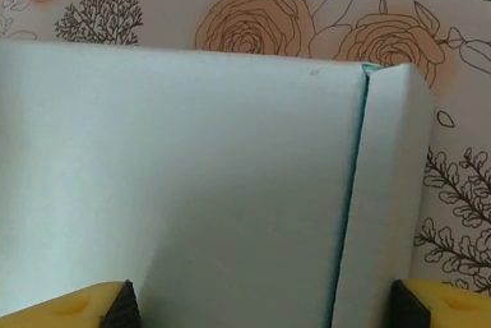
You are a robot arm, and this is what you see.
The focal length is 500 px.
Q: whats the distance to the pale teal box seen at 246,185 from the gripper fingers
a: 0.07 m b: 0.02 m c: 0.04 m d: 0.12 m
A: b
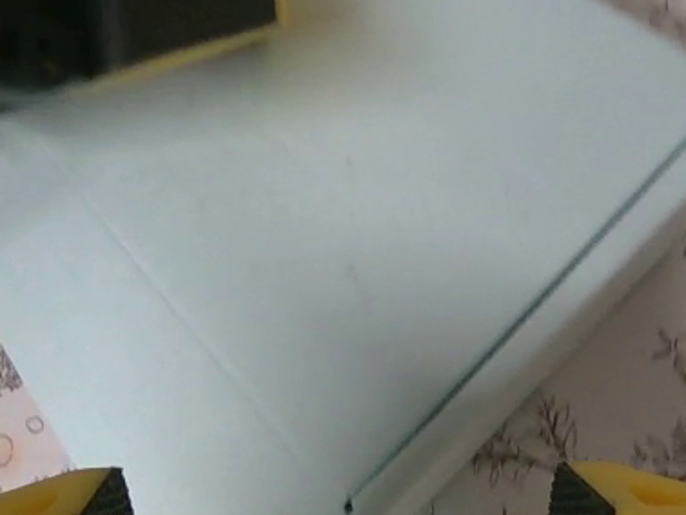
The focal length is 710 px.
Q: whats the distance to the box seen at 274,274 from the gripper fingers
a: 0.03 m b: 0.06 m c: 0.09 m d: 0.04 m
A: b
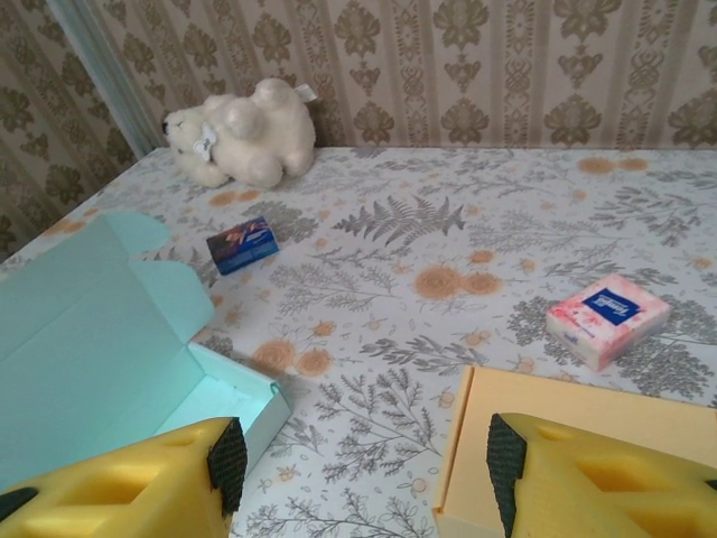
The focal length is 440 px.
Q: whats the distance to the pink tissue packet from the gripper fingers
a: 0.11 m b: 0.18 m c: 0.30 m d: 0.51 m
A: c
